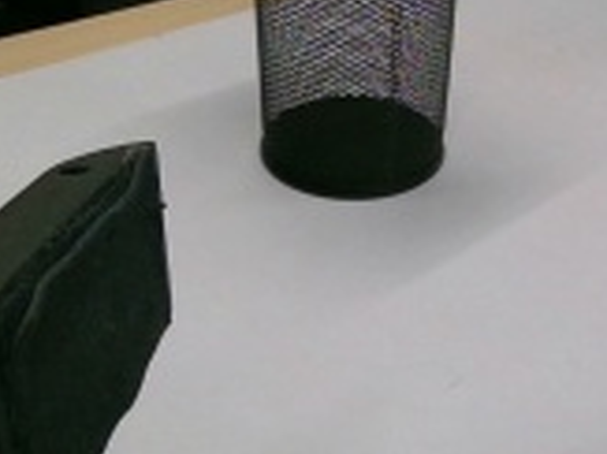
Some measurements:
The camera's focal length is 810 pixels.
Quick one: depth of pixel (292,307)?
288 millimetres
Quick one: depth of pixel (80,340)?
84 millimetres
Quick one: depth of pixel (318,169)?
337 millimetres
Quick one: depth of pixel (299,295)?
292 millimetres
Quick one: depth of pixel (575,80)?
428 millimetres
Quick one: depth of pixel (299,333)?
277 millimetres
